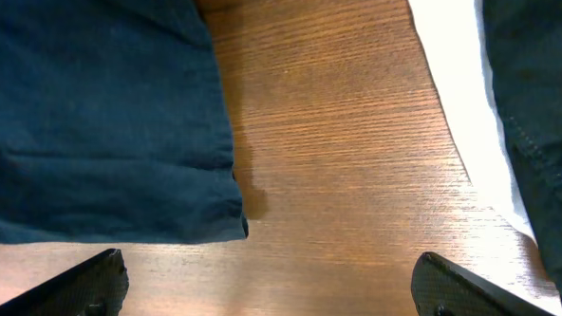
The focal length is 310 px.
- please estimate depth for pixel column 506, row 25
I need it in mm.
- Roughly 129mm.
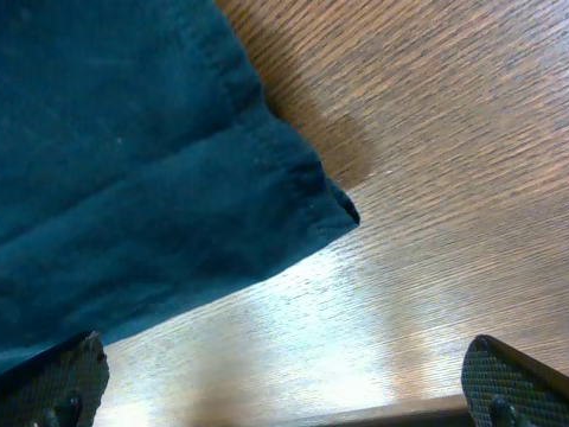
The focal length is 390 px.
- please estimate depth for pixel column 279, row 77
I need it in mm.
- Roughly 119mm.
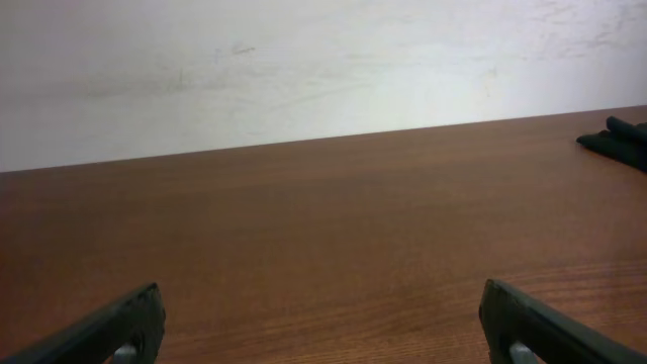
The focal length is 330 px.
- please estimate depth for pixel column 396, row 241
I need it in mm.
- Roughly 369mm.
